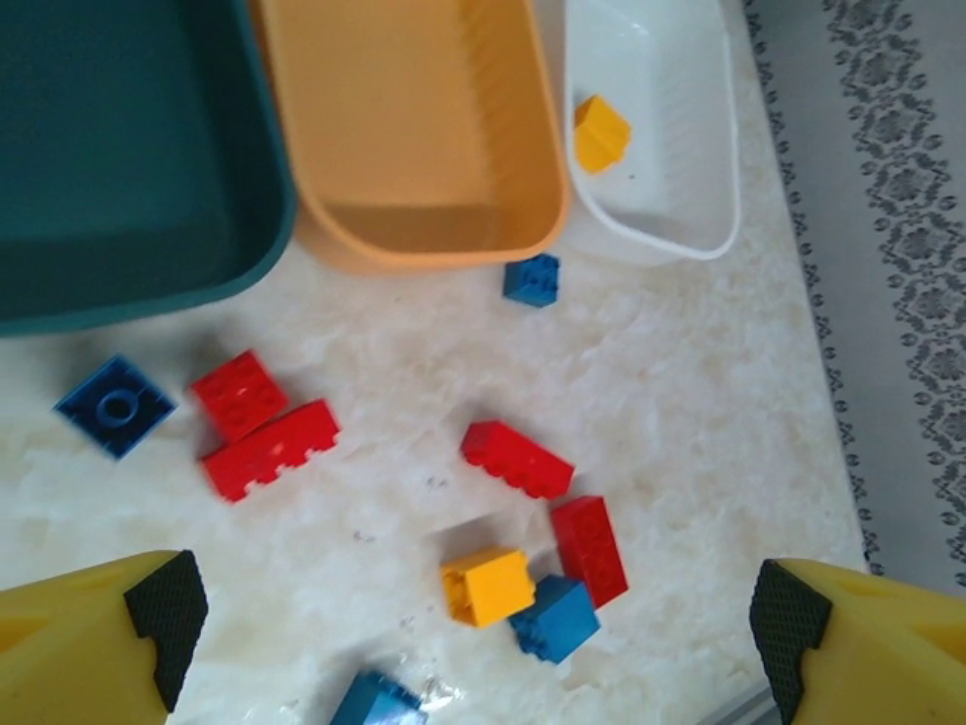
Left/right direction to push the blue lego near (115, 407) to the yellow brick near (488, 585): right.
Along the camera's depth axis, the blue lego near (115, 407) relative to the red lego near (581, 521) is closer.
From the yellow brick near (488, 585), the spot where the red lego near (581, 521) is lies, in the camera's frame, 6.1 cm right, 2.1 cm up and 5.3 cm forward.
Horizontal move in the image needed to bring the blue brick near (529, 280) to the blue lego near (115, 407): left.
